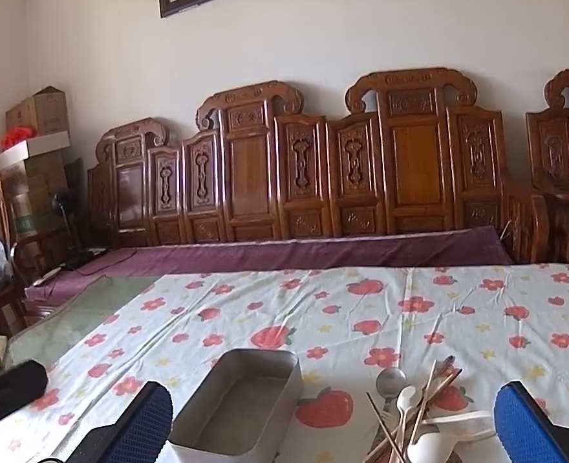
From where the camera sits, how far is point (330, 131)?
157.1cm

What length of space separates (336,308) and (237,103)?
1218mm

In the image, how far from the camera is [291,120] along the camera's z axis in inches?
63.92

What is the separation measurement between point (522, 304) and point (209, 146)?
148.3 cm

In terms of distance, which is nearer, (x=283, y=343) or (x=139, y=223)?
(x=283, y=343)

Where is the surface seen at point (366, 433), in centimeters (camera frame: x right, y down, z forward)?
(9.6, 24.4, 43.3)

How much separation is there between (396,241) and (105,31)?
190.7 centimetres

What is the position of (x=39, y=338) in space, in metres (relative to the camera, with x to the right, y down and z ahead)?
(-0.630, 0.247, 0.844)

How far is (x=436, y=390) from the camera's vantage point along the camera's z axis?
18.48 inches

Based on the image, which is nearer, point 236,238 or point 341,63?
point 341,63

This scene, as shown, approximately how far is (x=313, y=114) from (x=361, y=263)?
71.9 cm

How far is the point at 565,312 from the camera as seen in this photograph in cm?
57.8

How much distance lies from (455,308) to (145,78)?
1838 millimetres

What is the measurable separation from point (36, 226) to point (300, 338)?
5.967 feet

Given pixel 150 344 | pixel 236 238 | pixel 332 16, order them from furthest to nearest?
pixel 236 238
pixel 332 16
pixel 150 344

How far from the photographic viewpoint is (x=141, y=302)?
3.152 ft

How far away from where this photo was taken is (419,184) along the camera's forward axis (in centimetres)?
145.3

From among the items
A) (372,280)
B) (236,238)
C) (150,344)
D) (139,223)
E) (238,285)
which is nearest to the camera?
(150,344)

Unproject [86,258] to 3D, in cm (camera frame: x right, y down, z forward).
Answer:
(-102.8, 11.1, 187.8)

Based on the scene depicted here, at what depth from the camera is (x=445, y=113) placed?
1390mm

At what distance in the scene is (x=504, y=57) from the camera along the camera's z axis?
128.6 centimetres

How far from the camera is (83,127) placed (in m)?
2.10

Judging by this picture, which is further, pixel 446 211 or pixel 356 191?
pixel 356 191
